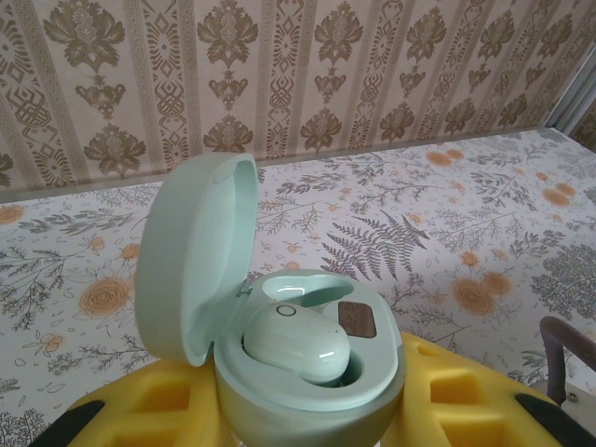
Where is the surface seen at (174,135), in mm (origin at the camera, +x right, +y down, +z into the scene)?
(-162, -113, 463)

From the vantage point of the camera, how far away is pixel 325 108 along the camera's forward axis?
0.526 metres

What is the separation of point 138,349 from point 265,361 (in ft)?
0.907

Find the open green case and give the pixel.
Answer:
(200, 252)

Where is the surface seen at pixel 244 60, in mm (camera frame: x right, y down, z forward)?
(-68, -196, 434)

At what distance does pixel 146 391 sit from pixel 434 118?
65.9cm

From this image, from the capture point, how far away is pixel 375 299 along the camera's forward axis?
0.308ft

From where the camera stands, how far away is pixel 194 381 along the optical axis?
0.067 m

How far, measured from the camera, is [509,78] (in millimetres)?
638

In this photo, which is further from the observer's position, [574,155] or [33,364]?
[574,155]

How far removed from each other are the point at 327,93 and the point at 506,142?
14.53 inches

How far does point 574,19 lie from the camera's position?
1.967ft

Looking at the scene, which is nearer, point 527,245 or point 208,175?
point 208,175

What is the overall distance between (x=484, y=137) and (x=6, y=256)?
718 mm

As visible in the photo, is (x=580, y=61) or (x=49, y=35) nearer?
(x=49, y=35)

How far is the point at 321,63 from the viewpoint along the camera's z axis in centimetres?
47.5

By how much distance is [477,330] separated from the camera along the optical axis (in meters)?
0.357

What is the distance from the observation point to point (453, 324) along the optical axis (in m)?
0.358
